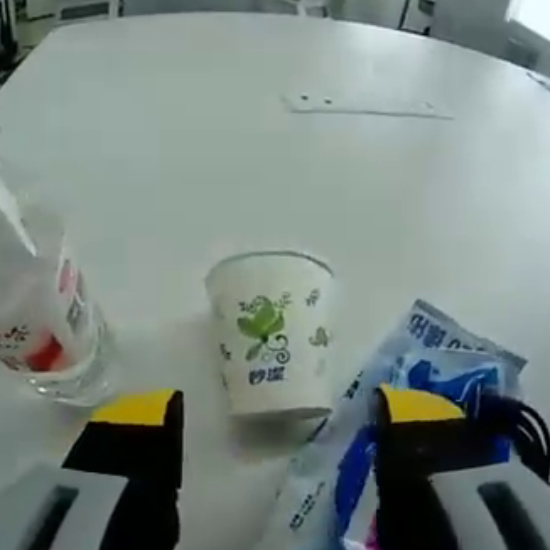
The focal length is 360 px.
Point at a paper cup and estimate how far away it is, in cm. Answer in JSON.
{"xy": [270, 297], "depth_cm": 16.9}
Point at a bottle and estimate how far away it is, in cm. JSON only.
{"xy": [0, 260], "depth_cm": 8.4}
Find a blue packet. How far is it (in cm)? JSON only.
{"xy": [442, 365], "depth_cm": 18.3}
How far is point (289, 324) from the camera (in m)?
0.16
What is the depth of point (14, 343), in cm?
9.8
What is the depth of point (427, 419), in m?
0.08
